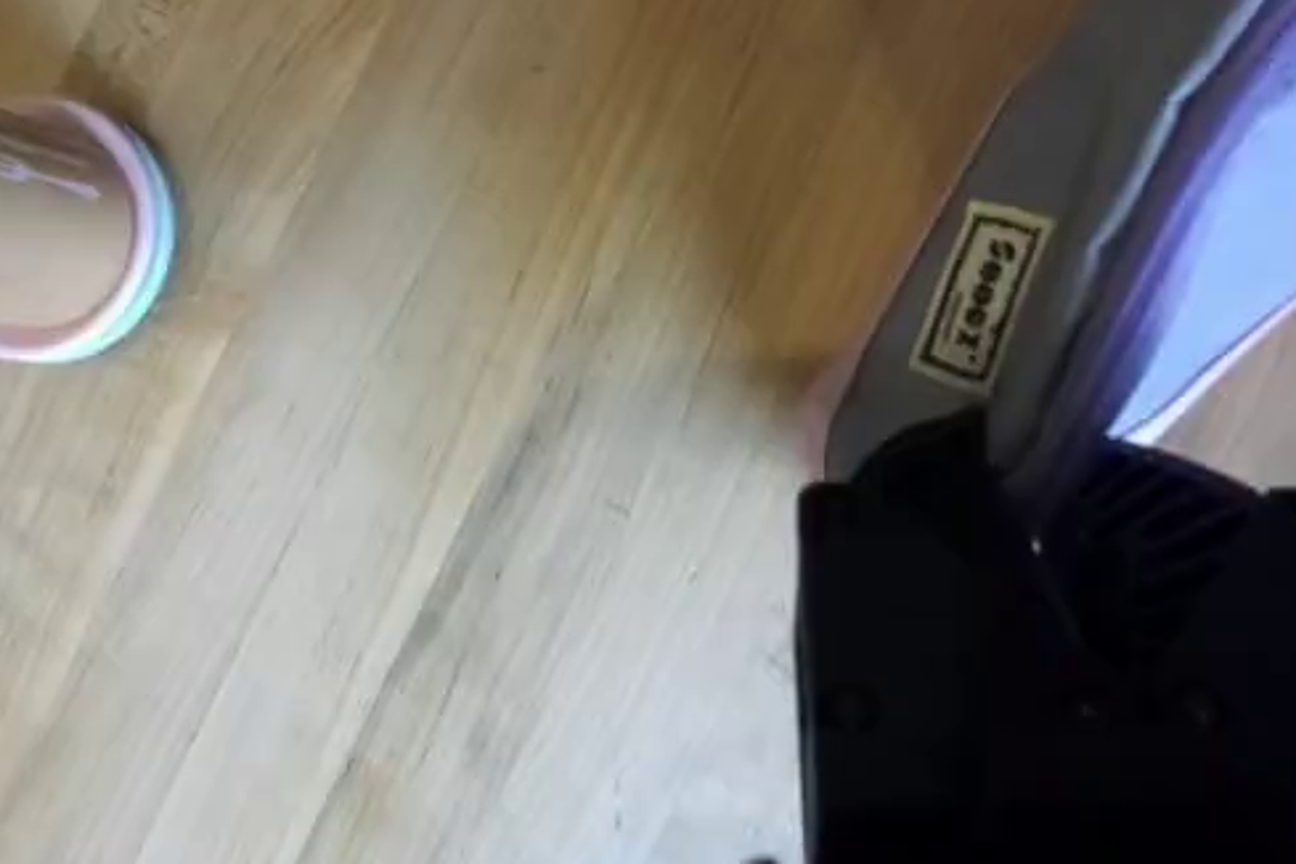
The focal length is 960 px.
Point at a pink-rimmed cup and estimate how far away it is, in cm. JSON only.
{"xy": [41, 229], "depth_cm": 25.6}
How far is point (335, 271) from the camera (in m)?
0.290
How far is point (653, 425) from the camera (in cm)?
27.4
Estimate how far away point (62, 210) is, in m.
0.260
